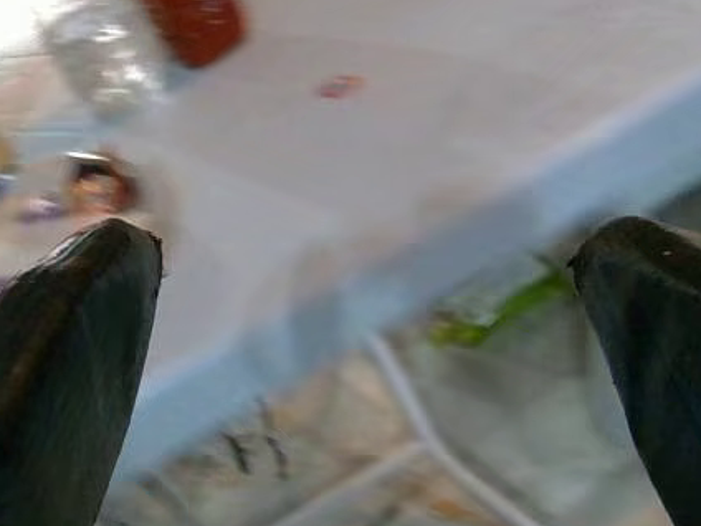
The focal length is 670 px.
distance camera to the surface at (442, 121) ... 311 millimeters
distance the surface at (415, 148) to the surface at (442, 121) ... 21 millimeters
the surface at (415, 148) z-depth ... 303 millimeters
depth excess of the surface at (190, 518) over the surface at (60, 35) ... 632 millimeters
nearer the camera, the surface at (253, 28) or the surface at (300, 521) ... the surface at (253, 28)
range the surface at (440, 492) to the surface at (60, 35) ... 782 millimeters
